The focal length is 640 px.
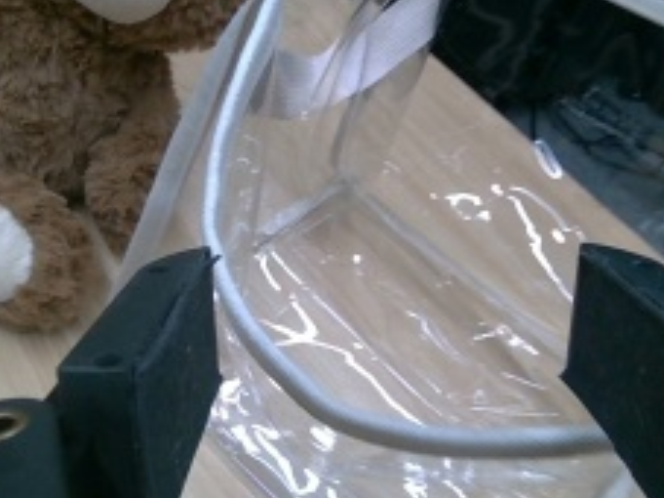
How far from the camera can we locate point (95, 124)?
325mm

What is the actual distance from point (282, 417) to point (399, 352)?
3.25 inches

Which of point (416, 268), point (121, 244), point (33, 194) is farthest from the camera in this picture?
point (416, 268)

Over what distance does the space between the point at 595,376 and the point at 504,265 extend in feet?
1.133

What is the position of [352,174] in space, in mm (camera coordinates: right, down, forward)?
(14, -51, 433)

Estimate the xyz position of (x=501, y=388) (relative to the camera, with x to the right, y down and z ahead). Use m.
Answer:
(0.097, 0.079, 0.361)

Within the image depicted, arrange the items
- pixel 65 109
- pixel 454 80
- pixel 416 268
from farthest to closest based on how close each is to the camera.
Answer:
1. pixel 454 80
2. pixel 416 268
3. pixel 65 109

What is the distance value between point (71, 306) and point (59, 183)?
2.71 inches

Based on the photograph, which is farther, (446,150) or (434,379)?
(446,150)

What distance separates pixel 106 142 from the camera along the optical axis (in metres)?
0.331

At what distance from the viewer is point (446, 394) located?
349 mm

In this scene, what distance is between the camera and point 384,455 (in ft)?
1.014

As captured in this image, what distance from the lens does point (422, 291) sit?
1.291ft

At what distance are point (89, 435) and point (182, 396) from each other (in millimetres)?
14

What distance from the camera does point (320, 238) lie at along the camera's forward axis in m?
0.397

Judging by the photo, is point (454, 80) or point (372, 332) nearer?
point (372, 332)

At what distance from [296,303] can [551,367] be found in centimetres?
15.9

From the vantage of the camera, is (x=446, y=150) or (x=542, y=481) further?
(x=446, y=150)

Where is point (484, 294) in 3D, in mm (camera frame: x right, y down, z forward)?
(98, 29, 406)

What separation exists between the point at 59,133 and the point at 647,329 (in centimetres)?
30.0

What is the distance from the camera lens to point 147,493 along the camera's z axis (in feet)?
0.228

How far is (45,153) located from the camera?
12.40 inches

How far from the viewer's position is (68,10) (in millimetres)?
289
